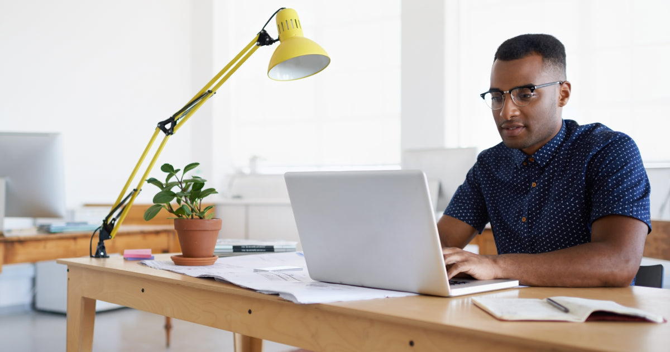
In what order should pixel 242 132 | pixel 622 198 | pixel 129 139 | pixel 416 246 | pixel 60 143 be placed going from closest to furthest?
1. pixel 416 246
2. pixel 622 198
3. pixel 60 143
4. pixel 129 139
5. pixel 242 132

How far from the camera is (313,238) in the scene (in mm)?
1051

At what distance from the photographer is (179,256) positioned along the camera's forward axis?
4.67 feet

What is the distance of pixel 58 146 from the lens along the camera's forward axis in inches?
91.4

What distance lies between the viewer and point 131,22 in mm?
5129

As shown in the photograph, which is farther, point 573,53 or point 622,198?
point 573,53

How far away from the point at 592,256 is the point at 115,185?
4.59 meters

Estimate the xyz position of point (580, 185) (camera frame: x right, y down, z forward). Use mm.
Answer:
(567, 21, 1315)

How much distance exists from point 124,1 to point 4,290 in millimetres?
2639

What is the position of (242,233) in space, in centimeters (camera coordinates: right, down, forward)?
(-79, 48, 482)

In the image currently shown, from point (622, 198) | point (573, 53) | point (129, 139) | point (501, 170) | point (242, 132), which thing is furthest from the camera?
point (242, 132)

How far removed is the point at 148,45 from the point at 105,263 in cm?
424

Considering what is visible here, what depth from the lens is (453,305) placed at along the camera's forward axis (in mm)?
865

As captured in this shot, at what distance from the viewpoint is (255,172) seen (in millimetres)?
5707

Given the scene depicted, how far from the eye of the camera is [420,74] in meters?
4.81

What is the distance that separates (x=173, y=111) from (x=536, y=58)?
4.69 metres

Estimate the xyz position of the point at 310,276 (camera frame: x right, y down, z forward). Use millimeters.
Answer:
(-49, 198, 1125)

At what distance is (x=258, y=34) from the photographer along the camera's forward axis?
1503 millimetres

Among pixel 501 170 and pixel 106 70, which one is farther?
pixel 106 70

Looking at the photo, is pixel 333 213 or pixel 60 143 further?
pixel 60 143

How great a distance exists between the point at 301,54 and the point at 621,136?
0.75 metres

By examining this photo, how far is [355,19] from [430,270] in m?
4.79

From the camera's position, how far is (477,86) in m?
4.76
